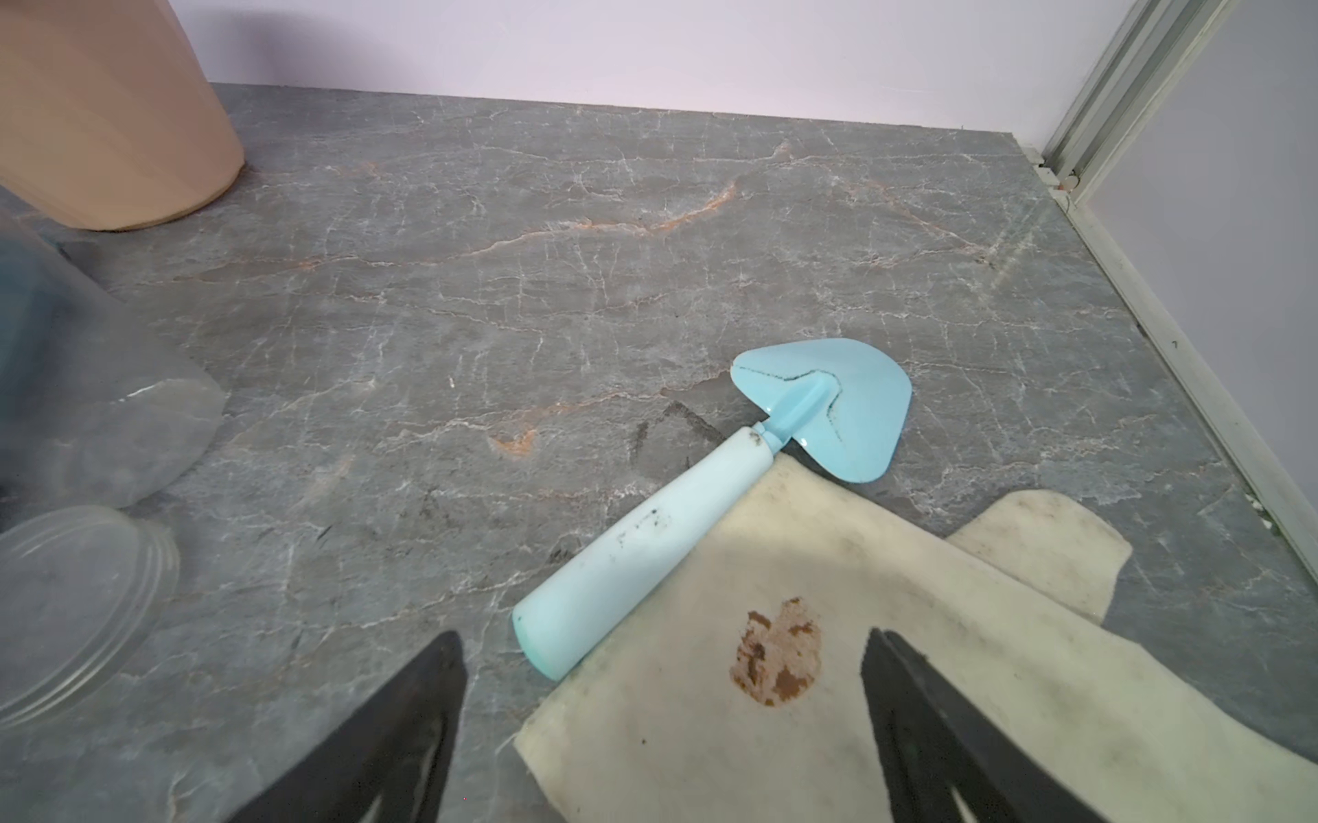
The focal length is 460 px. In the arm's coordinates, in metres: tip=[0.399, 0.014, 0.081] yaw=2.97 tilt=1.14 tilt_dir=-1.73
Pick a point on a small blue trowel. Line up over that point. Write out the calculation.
Small blue trowel: at (714, 499)
Where the gripper would land: (666, 706)
Offset right in the image ≈ 0.017 m
Offset up in the image ≈ 0.057 m
Image right, in the arm's axes = (cos(yaw), sin(yaw)) = (cos(2.97), sin(2.97)) = (-0.985, 0.171)
Image up, in the arm's axes = (-sin(yaw), cos(yaw)) = (-0.171, -0.985)
Move = offset right * image right + offset up * image up = 0.017 * (-0.985, 0.171) + 0.057 * (-0.171, -0.985) = (-0.026, -0.053) m
Target = tip + move = (0.399, 0.014) + (-0.026, -0.053) = (0.373, -0.039) m
Length of the move = sqrt((-0.026)^2 + (-0.053)^2) = 0.059 m
Lined up already (within 0.02 m)? 0.059 >= 0.02, so no
